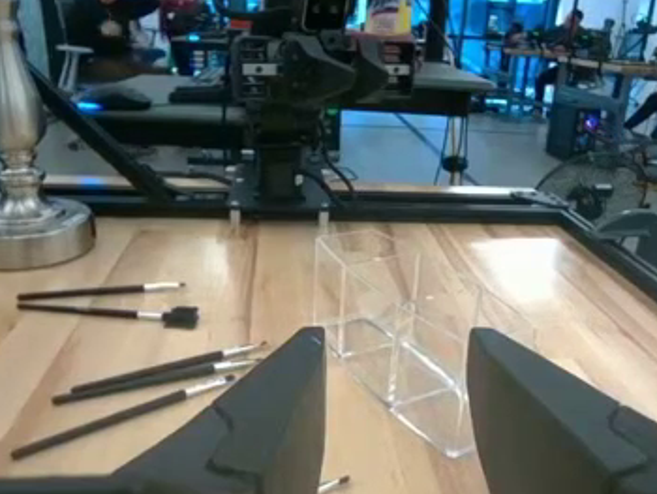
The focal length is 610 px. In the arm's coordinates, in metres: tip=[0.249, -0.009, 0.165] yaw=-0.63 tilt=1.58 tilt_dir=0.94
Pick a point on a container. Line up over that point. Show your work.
Container: at (387, 331)
Spot straight below the gripper: below the picture
Error right in the picture ≈ 0.035 m
Error up in the picture ≈ 0.354 m
Picture right, in the arm's axes = (cos(yaw), sin(yaw)) = (cos(-0.63), sin(-0.63)) = (0.808, -0.589)
Picture up, in the arm's axes = (-sin(yaw), cos(yaw)) = (0.589, 0.808)
Move = error right · picture right + error up · picture up = 0.035 · (0.808, -0.589) + 0.354 · (0.589, 0.808) = (0.237, 0.265) m
Goal = tip + move = (0.249, -0.009) + (0.237, 0.265) = (0.486, 0.256) m
Distance to move = √(0.237² + 0.265²) = 0.356 m
Lined up already (within 0.02 m)? 0.356 ≥ 0.02, so no
